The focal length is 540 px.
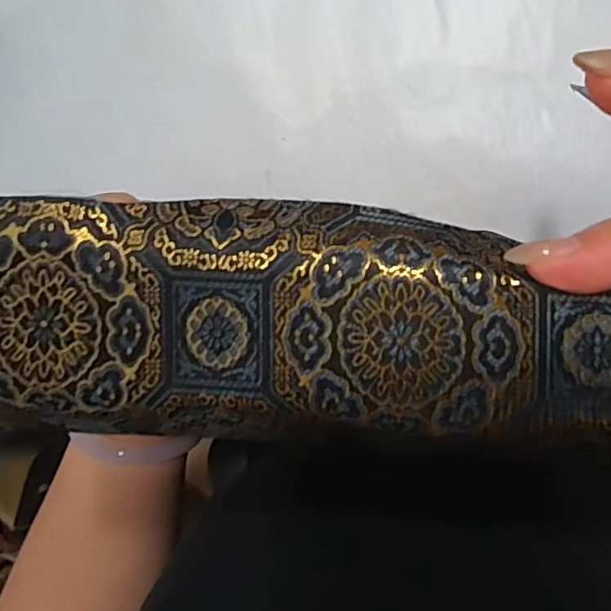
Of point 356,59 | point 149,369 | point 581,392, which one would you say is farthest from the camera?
point 356,59

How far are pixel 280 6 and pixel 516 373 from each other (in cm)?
34.1

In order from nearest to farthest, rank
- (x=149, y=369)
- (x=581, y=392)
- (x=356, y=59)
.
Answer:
(x=581, y=392)
(x=149, y=369)
(x=356, y=59)

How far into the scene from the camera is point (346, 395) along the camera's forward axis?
0.141m

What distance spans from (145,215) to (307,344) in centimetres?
5.6

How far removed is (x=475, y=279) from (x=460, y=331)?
14 millimetres

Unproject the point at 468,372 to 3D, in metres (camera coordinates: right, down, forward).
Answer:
(0.041, 0.016, 0.134)

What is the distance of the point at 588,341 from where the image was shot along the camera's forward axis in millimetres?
126

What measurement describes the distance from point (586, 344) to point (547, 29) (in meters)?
0.303

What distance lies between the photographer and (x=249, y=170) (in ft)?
1.294

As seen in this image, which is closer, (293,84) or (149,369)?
(149,369)

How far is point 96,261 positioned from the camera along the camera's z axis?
147mm

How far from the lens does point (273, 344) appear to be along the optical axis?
0.466 ft

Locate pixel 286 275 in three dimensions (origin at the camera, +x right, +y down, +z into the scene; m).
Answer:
(-0.004, -0.008, 0.138)

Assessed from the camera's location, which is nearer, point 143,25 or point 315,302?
point 315,302

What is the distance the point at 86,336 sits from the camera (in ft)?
0.498

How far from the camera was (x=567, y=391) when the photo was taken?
130 mm

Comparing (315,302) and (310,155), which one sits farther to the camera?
(310,155)

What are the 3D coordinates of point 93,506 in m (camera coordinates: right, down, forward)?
(-0.126, 0.118, 0.371)

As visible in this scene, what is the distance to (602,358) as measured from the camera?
0.126 metres

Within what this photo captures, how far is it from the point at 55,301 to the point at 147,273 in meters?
0.026

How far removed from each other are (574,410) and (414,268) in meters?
0.052

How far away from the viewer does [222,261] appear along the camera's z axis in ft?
0.461
